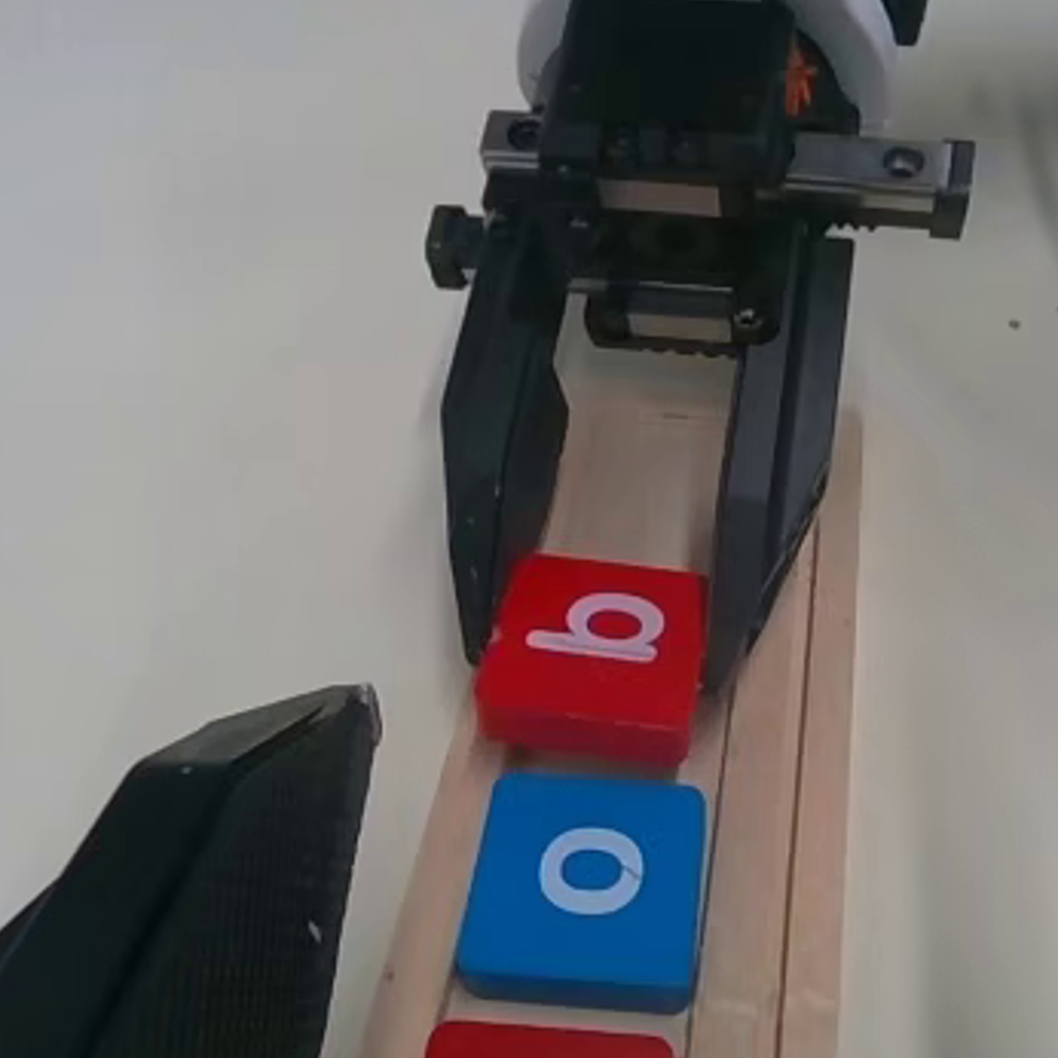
the blue block seen at 582,915 distance from lens = 156 mm
the blue block seen at 582,915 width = 30 mm
